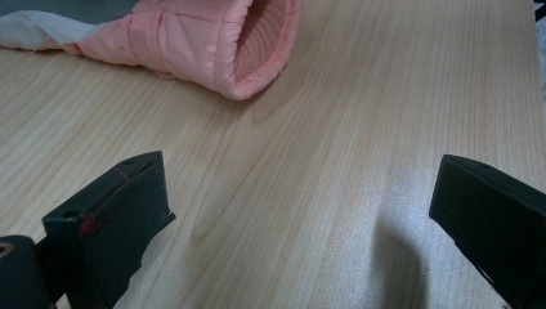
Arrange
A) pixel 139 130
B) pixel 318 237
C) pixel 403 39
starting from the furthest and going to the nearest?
pixel 403 39 > pixel 139 130 > pixel 318 237

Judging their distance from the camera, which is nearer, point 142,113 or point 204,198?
point 204,198

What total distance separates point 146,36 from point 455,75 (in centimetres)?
15.7

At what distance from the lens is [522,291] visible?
0.207ft

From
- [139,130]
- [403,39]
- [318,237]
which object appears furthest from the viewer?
[403,39]

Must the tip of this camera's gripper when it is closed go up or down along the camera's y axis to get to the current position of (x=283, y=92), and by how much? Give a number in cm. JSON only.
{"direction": "up", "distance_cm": 4.0}

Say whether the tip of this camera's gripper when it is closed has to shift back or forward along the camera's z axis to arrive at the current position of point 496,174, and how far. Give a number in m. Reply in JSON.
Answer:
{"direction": "back", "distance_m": 0.041}

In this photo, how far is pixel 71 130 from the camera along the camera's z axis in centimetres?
13.6

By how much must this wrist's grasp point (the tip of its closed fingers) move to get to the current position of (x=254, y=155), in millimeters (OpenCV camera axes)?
(-18, -7, 12)

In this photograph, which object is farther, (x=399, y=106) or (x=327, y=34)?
(x=327, y=34)

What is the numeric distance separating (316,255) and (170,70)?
0.108 metres

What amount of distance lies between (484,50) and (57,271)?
0.687 ft

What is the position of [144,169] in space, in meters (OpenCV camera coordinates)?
(-0.034, 0.004, 0.074)

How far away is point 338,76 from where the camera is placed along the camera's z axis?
0.490ft

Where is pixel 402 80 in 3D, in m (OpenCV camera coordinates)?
(0.068, -0.039, 0.147)

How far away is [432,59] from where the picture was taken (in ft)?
0.507

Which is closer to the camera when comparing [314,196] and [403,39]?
[314,196]

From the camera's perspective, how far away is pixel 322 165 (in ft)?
0.402

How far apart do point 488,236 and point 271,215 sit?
69mm

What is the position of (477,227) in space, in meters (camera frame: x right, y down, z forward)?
(0.054, 0.019, 0.073)

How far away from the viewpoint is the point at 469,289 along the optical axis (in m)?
0.097

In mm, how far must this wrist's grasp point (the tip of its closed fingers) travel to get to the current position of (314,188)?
11

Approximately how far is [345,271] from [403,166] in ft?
0.171

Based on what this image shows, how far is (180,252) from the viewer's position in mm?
105

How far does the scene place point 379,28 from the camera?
0.555 ft

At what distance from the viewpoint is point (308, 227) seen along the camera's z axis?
0.109 m

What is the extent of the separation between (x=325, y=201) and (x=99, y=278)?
0.080 m
